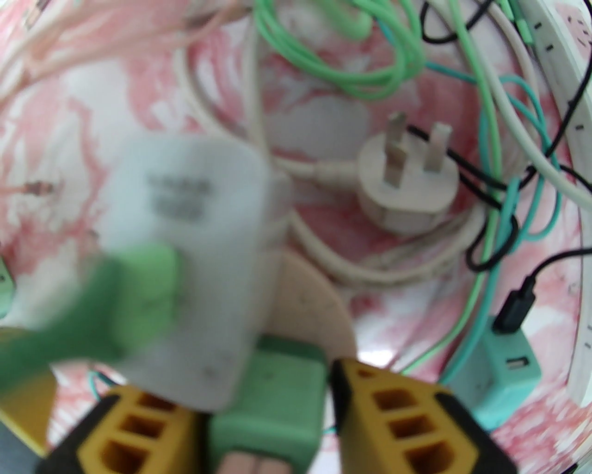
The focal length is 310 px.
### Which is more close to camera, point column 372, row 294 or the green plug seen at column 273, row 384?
the green plug seen at column 273, row 384

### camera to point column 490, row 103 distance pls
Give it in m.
approx. 0.085 m

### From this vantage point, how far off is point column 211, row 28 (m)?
approx. 0.119 m

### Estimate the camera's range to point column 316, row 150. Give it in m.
approx. 0.120 m

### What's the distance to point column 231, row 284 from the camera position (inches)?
approx. 1.9 in

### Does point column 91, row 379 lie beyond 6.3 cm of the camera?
yes

